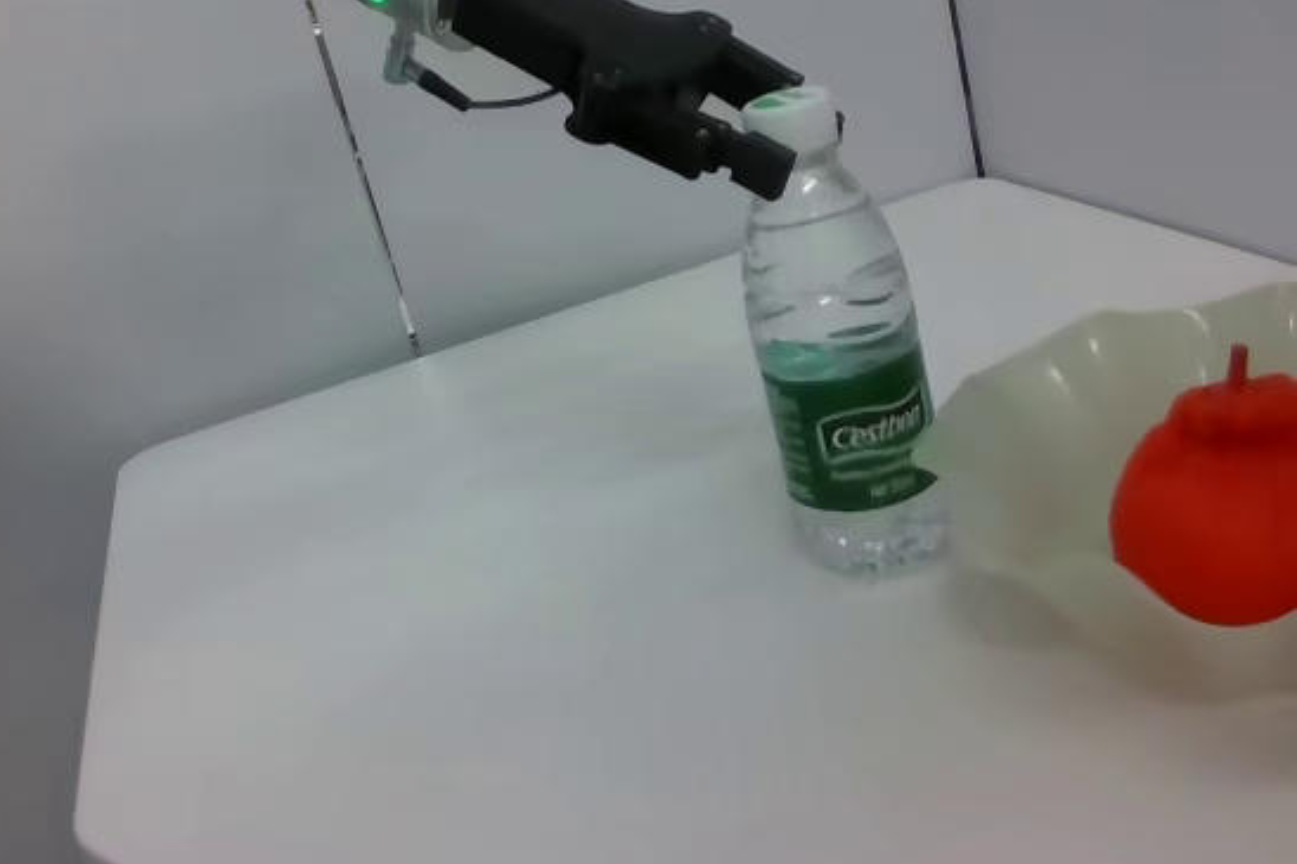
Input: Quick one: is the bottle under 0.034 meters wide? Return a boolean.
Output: False
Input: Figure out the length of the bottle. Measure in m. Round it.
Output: About 0.19 meters.
